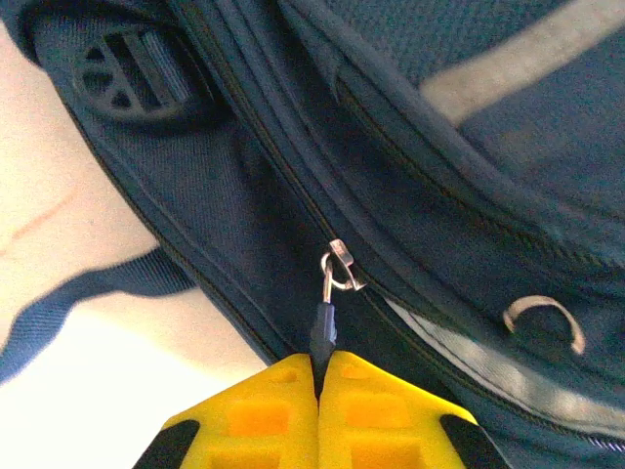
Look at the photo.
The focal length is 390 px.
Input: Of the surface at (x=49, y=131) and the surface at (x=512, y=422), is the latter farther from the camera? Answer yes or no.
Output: No
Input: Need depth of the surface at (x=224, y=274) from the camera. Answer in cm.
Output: 11.5
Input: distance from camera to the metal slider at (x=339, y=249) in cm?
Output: 10.2
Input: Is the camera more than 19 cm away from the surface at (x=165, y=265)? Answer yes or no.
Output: No
